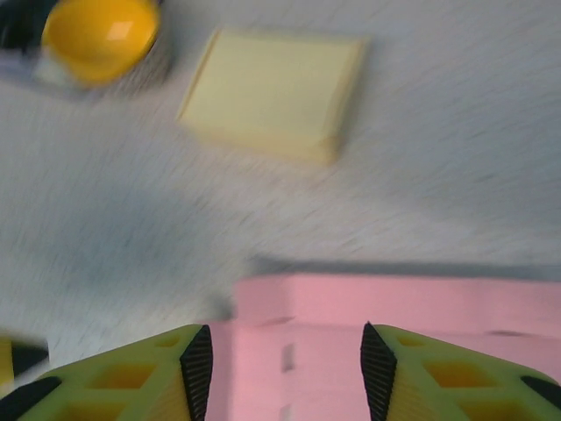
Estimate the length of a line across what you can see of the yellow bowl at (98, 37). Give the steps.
Physical size ≈ 10.8 cm
Edge pixels: (42, 42), (152, 42)
Size in the image = 152 − 42 = 110 px
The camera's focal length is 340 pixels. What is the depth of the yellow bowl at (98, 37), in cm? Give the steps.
Distance = focal length × physical size ÷ size in the image = 340 × 10.8 ÷ 110 = 33.4 cm
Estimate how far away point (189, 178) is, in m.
0.352
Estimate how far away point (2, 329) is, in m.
0.361
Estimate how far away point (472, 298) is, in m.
0.253
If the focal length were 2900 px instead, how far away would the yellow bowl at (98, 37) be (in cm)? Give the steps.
Distance = focal length × physical size ÷ size in the image = 2900 × 10.8 ÷ 110 = 284.7 cm
